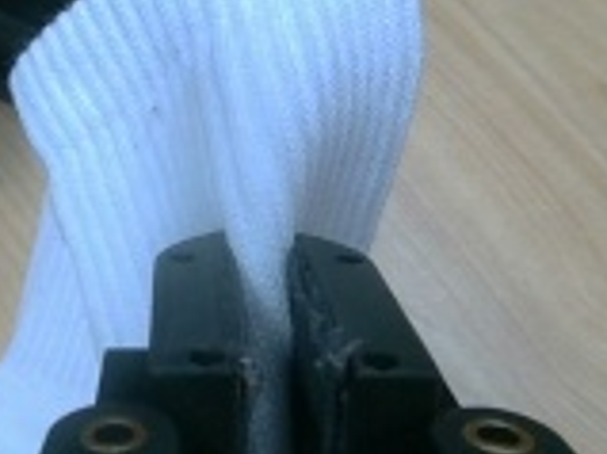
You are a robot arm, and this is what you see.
| real distance the point at <211, 162> to the point at <181, 227> | 0.4 inches |
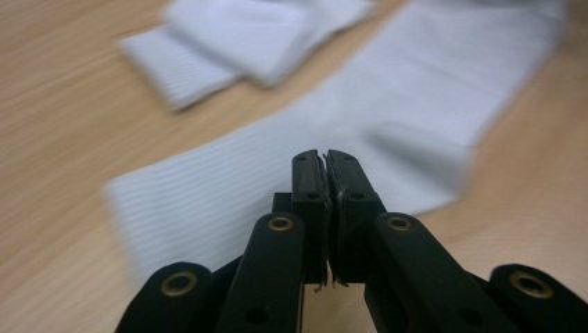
| real distance the point at <164, 244> to the point at <447, 56> | 7.1 inches |
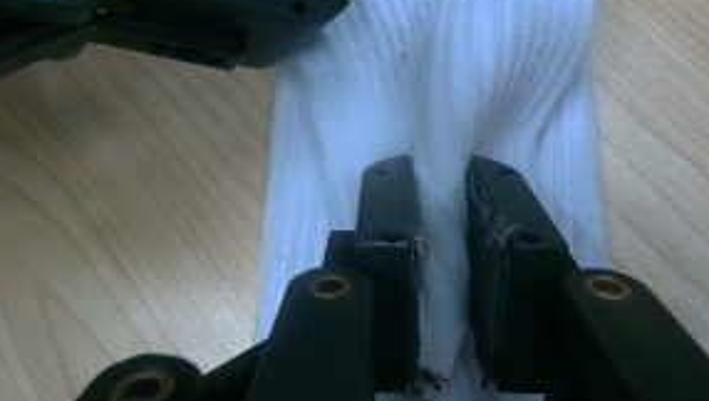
| real distance the point at <554, 263> to the point at <88, 251> | 4.3 inches |
